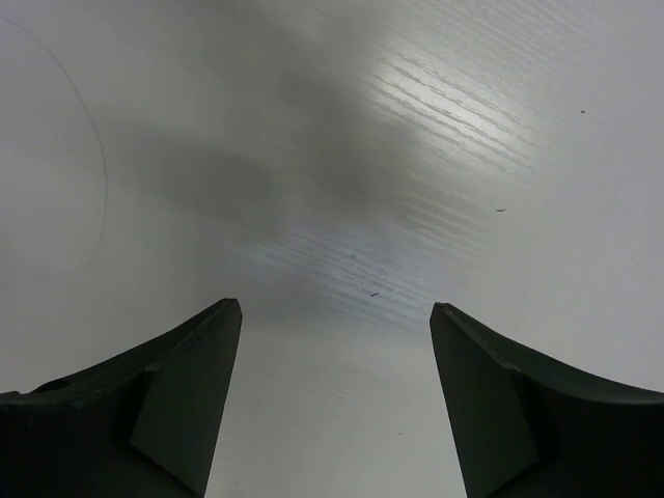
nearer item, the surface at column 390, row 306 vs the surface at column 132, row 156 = The surface at column 132, row 156.
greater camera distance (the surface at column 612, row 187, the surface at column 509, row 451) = The surface at column 612, row 187.
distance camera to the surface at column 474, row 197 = 0.17m.
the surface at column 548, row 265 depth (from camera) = 0.19m.
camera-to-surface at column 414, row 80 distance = 0.15m.
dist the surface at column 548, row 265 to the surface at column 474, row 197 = 0.05m.
